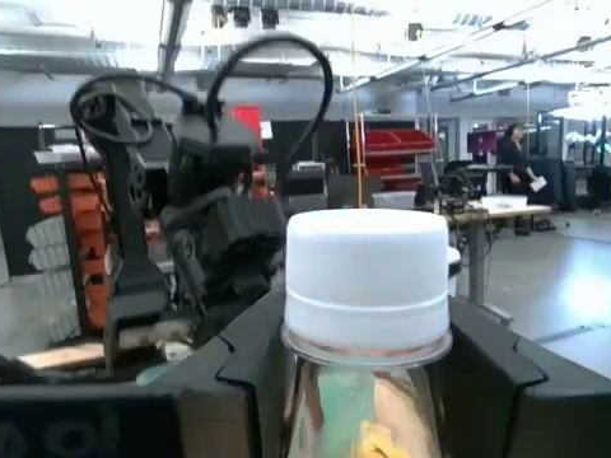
From this vantage point, how far off is point (421, 82)? Answer: 4.80 meters, roughly.
From where this photo was taken, how far away is point (561, 178)? Answer: The camera is 4.46 meters from point (561, 178).
how far is the white cap at pixel (368, 295) from point (420, 159) in real life Answer: Straight line: 3.65 meters.
Depth of point (336, 20) from the viewer? Answer: That's 4.01 meters.
From this vantage point, how far off is the white cap at pixel (368, 295)? Answer: 0.07 meters or so.
Quick one: depth of point (420, 159)? Answer: Looks like 3.53 meters.
